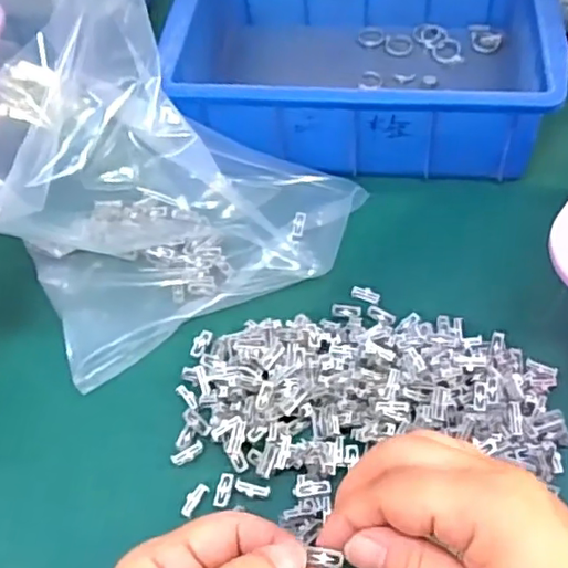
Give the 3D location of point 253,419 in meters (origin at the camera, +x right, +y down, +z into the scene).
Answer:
(-0.015, 0.067, 0.338)

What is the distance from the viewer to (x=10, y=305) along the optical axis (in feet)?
1.315

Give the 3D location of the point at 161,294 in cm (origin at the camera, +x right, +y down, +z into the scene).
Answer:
(-7.1, 0.6, 39.9)

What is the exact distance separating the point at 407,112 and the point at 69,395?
0.251 metres

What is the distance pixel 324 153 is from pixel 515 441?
213 mm

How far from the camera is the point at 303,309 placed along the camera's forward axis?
383 mm

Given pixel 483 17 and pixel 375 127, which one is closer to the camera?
pixel 375 127

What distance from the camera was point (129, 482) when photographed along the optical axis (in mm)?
338

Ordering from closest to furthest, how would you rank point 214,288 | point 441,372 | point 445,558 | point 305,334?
point 445,558 → point 441,372 → point 305,334 → point 214,288

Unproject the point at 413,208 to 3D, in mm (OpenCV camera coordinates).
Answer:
(83, -48, 427)

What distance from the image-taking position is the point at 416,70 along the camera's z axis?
498mm

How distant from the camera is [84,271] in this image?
409mm

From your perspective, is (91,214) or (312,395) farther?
(91,214)

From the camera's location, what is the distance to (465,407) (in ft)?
1.067

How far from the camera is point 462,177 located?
1.434 ft

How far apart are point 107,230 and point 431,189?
0.674 ft

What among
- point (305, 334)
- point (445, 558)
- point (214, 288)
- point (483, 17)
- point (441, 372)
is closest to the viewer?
point (445, 558)

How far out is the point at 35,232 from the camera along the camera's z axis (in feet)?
1.378

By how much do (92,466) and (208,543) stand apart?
0.114m

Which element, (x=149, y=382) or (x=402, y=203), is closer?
(x=149, y=382)

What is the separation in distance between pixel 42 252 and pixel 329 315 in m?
0.178

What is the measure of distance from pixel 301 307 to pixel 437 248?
0.094 metres

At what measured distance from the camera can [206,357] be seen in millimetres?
369
